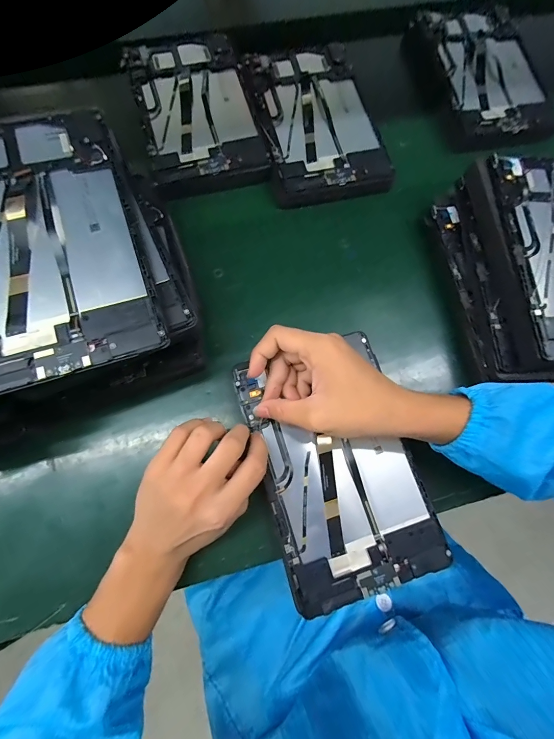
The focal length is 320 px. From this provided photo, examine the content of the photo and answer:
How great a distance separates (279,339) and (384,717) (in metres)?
0.292

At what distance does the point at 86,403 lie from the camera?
32.5 cm

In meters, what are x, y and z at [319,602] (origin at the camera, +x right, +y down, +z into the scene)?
(0.038, 0.210, 0.285)

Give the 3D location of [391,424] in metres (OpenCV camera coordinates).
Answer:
(0.096, 0.046, 0.264)

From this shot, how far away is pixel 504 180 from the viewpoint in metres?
0.348

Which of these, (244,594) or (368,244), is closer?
(368,244)

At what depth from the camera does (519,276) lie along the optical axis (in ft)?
1.048

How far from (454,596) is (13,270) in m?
0.594

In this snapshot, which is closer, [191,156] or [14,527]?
[14,527]

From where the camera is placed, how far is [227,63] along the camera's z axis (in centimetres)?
44.6

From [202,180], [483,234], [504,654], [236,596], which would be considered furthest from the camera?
[236,596]

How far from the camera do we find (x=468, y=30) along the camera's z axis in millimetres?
480

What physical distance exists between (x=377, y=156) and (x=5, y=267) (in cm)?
43.2

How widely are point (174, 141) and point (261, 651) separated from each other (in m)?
0.661

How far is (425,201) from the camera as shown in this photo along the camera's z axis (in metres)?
0.398

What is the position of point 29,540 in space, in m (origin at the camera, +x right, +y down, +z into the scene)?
(-0.246, 0.170, 0.314)

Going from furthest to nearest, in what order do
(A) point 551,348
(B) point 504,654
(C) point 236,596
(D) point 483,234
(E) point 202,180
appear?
1. (C) point 236,596
2. (E) point 202,180
3. (D) point 483,234
4. (A) point 551,348
5. (B) point 504,654

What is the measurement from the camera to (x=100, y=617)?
0.847 ft

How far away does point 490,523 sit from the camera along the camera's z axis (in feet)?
1.668

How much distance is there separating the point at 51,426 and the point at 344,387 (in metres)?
0.295

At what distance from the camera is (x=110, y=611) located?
10.23 inches

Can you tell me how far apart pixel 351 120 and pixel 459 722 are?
0.600m
